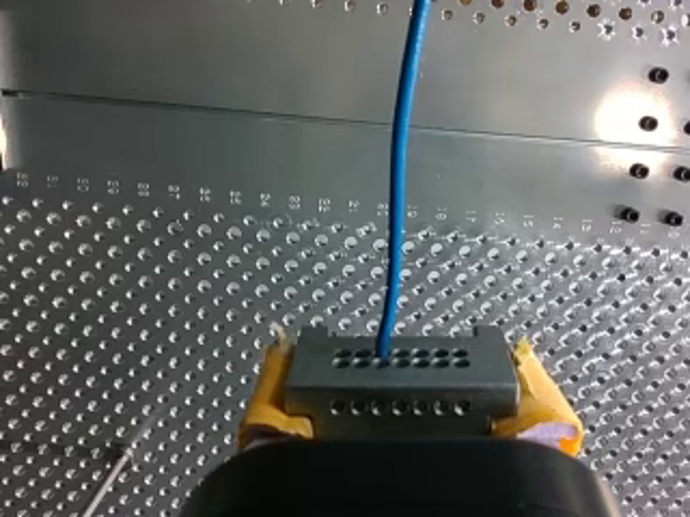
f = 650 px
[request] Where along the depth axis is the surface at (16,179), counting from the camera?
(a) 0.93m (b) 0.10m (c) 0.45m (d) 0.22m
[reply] (c)
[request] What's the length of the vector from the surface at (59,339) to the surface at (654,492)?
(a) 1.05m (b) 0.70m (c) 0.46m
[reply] (c)
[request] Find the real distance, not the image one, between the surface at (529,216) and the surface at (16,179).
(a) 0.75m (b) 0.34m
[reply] (b)
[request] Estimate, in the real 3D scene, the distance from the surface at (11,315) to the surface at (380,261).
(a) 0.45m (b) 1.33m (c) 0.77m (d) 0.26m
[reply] (d)
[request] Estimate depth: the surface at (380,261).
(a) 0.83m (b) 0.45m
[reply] (b)
